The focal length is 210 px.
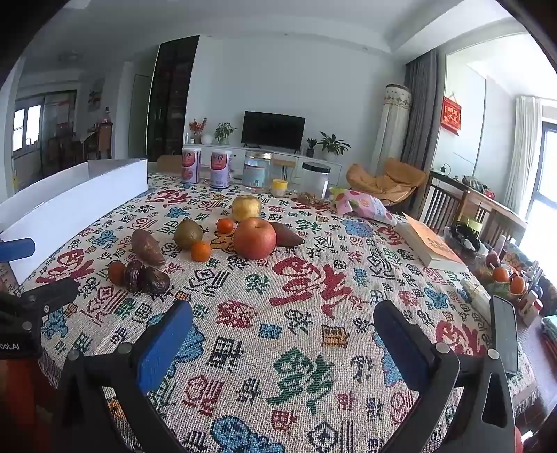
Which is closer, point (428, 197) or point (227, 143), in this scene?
point (428, 197)

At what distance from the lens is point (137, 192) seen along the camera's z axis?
1.661 ft

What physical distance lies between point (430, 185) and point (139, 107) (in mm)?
5113

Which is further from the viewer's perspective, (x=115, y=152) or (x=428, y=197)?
(x=115, y=152)

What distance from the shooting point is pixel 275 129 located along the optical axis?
2.75 m

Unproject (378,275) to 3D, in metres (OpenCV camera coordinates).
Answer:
(0.173, 0.064, 0.352)

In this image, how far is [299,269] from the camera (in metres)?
0.34

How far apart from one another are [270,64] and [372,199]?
301.4 cm

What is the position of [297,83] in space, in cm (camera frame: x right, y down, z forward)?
(21.8, -220.6, 244.8)

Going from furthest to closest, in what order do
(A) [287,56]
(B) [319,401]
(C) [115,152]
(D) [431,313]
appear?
(C) [115,152] → (A) [287,56] → (D) [431,313] → (B) [319,401]

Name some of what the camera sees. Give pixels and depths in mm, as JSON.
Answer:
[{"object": "woven cloth", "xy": [306, 286], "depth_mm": 304}, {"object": "red apple", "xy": [254, 238], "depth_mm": 318}, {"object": "desk", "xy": [313, 366], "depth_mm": 189}]

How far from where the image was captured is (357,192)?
2.028ft

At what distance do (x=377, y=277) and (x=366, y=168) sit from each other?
291.5 centimetres

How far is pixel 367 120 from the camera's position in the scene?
253.8cm

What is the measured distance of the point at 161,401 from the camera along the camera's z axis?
0.12 m

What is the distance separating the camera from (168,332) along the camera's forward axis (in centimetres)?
7.6

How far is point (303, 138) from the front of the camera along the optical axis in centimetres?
277.9

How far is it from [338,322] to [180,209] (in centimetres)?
42.3
